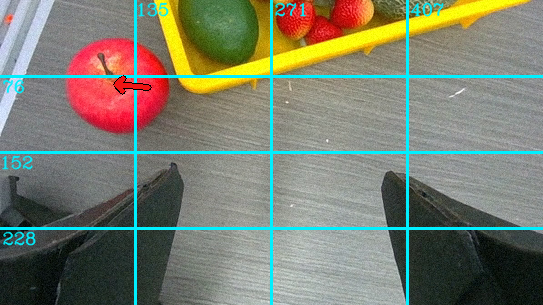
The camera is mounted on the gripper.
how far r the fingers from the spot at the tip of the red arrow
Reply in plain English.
Around 18.6 cm to the spot at the tip of the red arrow.
